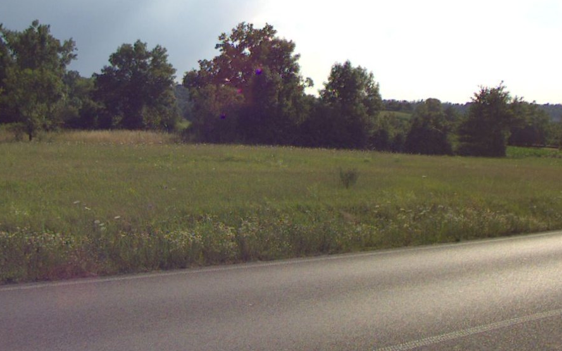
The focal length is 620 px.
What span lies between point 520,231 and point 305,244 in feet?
18.9

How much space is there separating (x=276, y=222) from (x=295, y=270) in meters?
2.53

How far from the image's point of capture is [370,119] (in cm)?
6971

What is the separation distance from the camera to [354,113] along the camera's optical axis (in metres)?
70.7

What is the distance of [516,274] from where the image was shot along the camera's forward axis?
8852 mm

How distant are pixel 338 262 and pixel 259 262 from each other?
1.11 m

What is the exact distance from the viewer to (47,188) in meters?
11.9

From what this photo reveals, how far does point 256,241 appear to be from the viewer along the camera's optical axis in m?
10.1

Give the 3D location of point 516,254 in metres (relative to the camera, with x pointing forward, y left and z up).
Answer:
(10.56, -3.64, -1.19)

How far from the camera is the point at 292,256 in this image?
31.4 ft

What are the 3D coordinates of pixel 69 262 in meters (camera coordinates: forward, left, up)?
(7.86, 2.75, -1.10)

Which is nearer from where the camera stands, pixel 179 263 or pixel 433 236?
pixel 179 263

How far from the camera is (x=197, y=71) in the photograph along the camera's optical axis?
78764 millimetres

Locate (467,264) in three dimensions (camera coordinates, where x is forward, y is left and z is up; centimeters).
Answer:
(953, -262, -122)

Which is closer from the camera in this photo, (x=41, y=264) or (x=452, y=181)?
(x=41, y=264)

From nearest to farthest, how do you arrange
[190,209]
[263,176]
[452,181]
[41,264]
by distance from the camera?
1. [41,264]
2. [190,209]
3. [263,176]
4. [452,181]

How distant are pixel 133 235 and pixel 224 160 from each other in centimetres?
1094

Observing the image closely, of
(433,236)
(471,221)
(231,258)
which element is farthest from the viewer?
(471,221)

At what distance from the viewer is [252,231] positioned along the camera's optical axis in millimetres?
10659

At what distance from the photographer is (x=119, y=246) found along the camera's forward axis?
9.06 meters

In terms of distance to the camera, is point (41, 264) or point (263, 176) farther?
point (263, 176)

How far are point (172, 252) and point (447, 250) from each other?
4653 mm

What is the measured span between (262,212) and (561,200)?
11.8 metres
